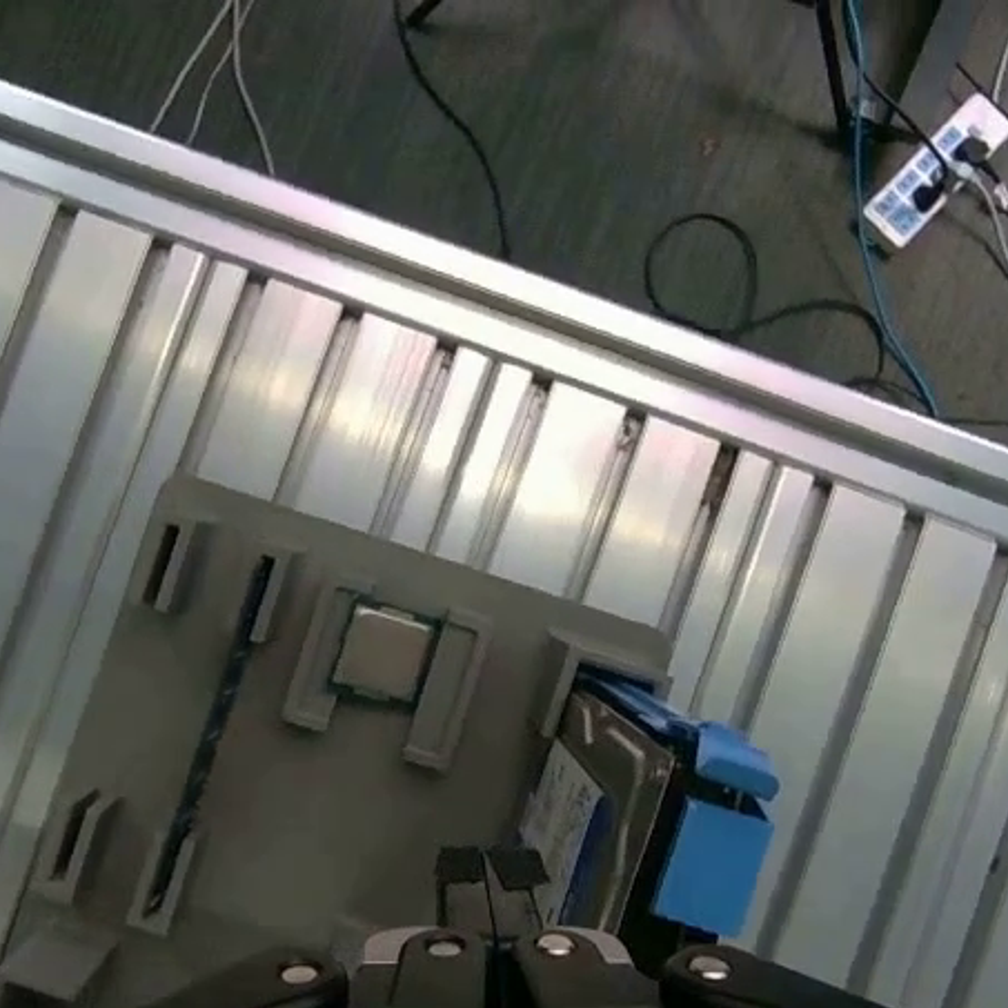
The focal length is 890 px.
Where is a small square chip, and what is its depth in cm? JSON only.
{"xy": [381, 653], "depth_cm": 32.9}
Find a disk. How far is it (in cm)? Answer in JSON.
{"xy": [579, 802], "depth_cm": 25.0}
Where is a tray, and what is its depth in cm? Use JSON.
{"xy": [283, 846], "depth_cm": 33.5}
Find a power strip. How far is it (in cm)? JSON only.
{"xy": [929, 168], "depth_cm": 118.9}
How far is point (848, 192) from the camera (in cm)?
120.9
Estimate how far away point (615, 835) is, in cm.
21.0
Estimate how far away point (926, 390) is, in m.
1.214
